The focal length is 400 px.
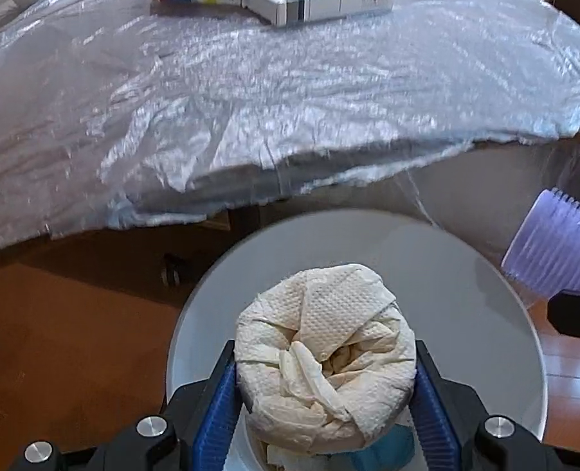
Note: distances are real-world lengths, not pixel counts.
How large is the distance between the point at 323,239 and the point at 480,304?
0.147 metres

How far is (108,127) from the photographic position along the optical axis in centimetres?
15.7

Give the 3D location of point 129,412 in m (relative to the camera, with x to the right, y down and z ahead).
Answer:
(-0.422, 0.446, 0.886)

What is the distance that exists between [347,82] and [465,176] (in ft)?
1.717

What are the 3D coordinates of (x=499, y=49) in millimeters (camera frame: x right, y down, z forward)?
(142, -133, 226)

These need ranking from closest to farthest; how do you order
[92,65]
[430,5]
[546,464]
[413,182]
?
[546,464] < [92,65] < [430,5] < [413,182]

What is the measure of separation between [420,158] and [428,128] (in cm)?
1.9

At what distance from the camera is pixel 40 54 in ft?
0.714

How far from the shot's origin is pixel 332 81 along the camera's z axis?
17.8 cm

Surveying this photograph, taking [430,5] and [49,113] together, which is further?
[430,5]

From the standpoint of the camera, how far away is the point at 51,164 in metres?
0.147

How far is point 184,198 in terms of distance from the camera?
5.17 inches

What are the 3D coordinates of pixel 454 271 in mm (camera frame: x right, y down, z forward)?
(139, 30, 316)

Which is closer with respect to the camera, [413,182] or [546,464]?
[546,464]

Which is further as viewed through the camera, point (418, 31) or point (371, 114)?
point (418, 31)

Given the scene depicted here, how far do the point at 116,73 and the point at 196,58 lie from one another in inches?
1.78

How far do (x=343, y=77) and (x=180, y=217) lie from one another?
0.108 meters

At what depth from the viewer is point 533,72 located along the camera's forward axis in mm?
210

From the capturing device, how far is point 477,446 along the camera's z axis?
0.224ft

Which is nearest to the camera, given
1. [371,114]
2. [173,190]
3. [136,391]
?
[173,190]

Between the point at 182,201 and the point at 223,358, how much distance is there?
0.054 meters

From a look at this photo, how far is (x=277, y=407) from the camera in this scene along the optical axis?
95 mm

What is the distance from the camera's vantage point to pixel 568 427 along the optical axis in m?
0.799
